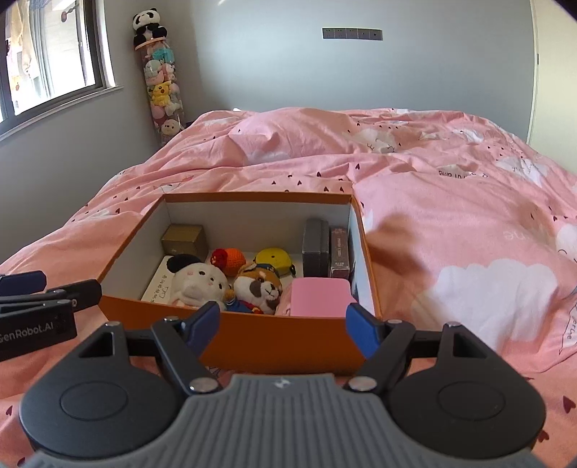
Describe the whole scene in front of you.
An open box with orange-brown sides and a pale interior sits on a bed with pink patterned bedding, holding several plush toys and some smaller boxes. Black gripper parts fill the lower part of the view. Behind the bed are plain grey walls, a window on the left and a tall column of stuffed toys in the corner.
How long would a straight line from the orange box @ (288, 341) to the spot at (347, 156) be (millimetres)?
about 499 mm
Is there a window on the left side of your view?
Yes, at the upper left.
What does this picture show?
It shows an open box of plush toys and small boxes resting on a pink-covered bed, seen past a black gripper.
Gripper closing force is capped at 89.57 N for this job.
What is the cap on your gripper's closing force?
89.57 N
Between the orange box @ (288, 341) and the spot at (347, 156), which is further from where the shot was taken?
the spot at (347, 156)
